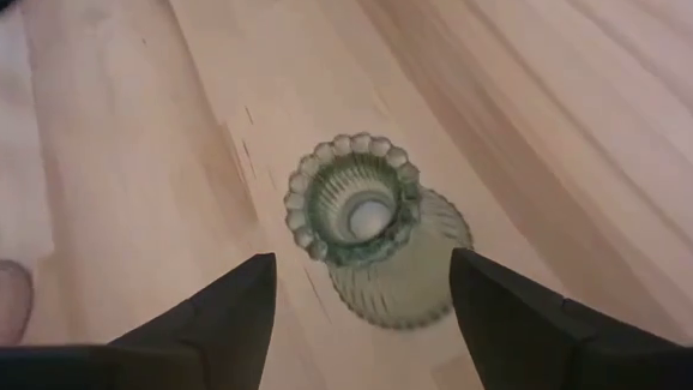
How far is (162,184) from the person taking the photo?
24.2cm

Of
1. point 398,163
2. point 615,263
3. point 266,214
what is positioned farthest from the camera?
point 266,214

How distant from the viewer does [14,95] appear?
0.317 meters

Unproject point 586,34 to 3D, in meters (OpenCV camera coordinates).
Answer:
(0.119, -0.080, 0.197)

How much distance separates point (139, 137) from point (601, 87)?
0.272 metres

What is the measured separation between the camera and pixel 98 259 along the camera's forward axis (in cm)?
23.7

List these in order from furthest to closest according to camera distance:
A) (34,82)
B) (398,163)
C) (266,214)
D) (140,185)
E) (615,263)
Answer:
(34,82), (140,185), (266,214), (615,263), (398,163)

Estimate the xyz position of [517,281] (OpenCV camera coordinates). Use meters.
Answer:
(0.036, 0.018, 0.084)

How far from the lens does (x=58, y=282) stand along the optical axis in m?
0.241

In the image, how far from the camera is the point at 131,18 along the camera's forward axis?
0.998ft

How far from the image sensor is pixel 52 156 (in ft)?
0.917

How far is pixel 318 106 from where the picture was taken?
0.746ft

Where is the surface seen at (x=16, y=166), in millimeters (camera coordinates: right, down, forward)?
(-256, -22, 288)

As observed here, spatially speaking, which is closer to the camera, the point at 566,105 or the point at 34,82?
the point at 566,105

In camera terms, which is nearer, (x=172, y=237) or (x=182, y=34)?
(x=172, y=237)

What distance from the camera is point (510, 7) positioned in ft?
0.699

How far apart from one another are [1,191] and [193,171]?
0.175m

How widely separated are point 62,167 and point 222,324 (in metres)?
0.283

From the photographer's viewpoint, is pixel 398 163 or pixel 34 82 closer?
pixel 398 163

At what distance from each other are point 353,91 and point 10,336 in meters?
0.260

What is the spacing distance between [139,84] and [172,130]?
56 millimetres

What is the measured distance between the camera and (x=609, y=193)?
172mm

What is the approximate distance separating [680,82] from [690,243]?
0.239 feet
